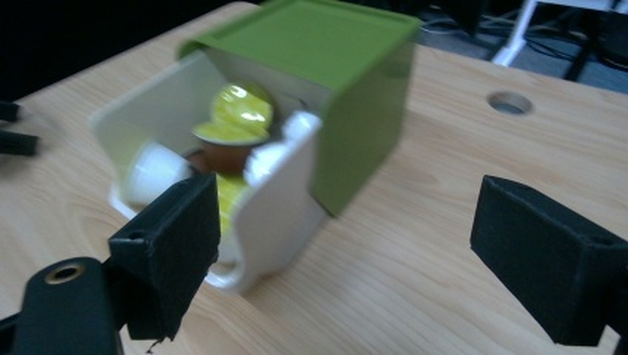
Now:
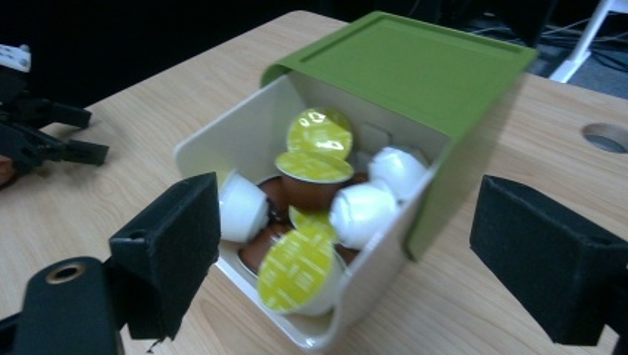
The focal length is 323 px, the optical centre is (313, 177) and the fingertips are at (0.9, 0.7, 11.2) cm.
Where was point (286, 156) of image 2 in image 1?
[205, 125]
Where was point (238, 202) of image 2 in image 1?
[160, 168]
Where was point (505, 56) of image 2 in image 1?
[394, 26]
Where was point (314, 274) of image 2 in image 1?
[226, 222]
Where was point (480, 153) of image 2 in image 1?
[385, 116]
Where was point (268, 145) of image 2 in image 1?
[192, 119]
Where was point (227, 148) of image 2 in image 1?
[149, 122]
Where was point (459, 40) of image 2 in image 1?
[360, 15]
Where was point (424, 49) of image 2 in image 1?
[329, 24]
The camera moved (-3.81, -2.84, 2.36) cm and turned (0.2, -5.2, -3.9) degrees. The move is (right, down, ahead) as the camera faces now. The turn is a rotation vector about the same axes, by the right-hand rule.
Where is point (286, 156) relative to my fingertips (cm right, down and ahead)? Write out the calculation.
In image 1: (205, 125)
Lens distortion: small
With the camera's turn undone = (205, 125) rotated by (-0.2, 5.2, 3.9) degrees = (240, 121)
Disparity in x = 240 − 286 = -46 px
Pixels from centre = 240 − 313 = -73 px
Depth = (focal length × move right − pixels from centre × move ahead) / disparity = (323 × (-3.81) − (-73) × 2.36) / (-46) = (-1230.63 − (-172.28)) / (-46) = -1058.35 / (-46) = 23.0 cm
Right of the camera = (x − centre x) × depth / focal length = (286 − 313) × 23.0 / 323 = -1.9 cm
Down from the camera = (y − centre y) × depth / focal length = (156 − 177) × 23.0 / 323 = -1.5 cm
Offset = (right, down, depth) − fingertips = (-1.9, -1.5, 23.0) − (0.9, 0.7, 11.2) = (-2.8, -2.2, 11.8) cm
If I closed now, would that point be between the fingertips? no
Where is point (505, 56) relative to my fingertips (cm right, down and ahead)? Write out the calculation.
In image 1: (394, 26)
Lens distortion: small
With the camera's turn undone = (394, 26) rotated by (-0.2, 5.2, 3.9) degrees = (436, 30)
Disparity in x = 436 − 505 = -69 px
Pixels from centre = 436 − 313 = 123 px
Depth = (focal length × move right − pixels from centre × move ahead) / disparity = (323 × (-3.81) − 123 × 2.36) / (-69) = (-1230.63 − 290.28) / (-69) = -1520.91 / (-69) = 22.0 cm
Right of the camera = (x − centre x) × depth / focal length = (505 − 313) × 22.0 / 323 = 13.1 cm
Down from the camera = (y − centre y) × depth / focal length = (56 − 177) × 22.0 / 323 = -8.2 cm
Offset = (right, down, depth) − fingertips = (13.1, -8.2, 22.0) − (0.9, 0.7, 11.2) = (12.2, -8.9, 10.8) cm
If I closed now, would that point be between the fingertips? no
